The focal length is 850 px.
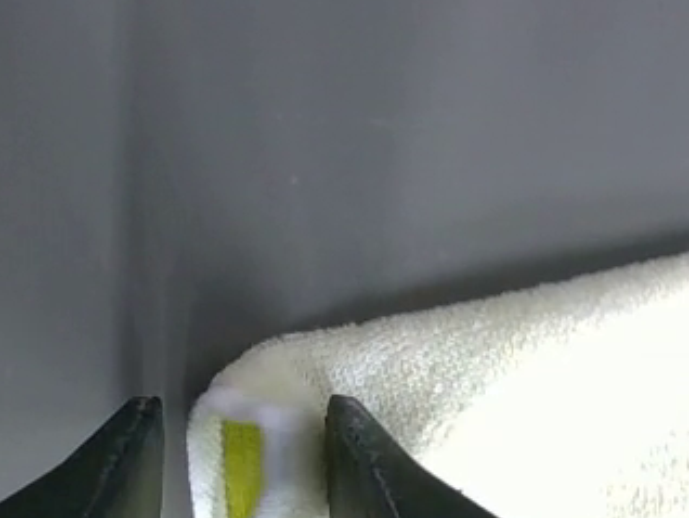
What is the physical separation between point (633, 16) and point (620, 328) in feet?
0.186

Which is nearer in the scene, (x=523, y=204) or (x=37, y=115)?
(x=37, y=115)

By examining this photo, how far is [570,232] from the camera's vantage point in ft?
0.543

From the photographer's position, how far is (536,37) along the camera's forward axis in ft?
0.484

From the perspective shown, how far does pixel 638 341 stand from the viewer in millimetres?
170

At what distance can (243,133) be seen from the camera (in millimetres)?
137

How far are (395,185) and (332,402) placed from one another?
39 mm

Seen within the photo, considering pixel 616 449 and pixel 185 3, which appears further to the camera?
pixel 616 449

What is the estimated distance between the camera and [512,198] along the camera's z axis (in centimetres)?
15.8

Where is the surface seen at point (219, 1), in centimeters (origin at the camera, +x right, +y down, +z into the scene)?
(-1.9, -3.9, 12.8)

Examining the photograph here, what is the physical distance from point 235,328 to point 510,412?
0.180 feet

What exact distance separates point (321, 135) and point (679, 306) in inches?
3.12

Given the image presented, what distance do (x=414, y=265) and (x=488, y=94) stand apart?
3.2cm

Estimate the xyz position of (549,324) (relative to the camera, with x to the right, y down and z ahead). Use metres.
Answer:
(0.038, 0.012, 0.163)

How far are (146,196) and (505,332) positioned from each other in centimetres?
7.0

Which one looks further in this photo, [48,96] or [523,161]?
[523,161]

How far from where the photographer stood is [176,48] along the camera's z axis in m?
0.128

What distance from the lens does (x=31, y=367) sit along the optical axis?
0.460ft

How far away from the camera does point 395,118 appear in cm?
14.5

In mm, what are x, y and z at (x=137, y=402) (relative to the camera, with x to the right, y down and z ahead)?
(-35, 24, 138)

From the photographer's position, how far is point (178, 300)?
14.5cm
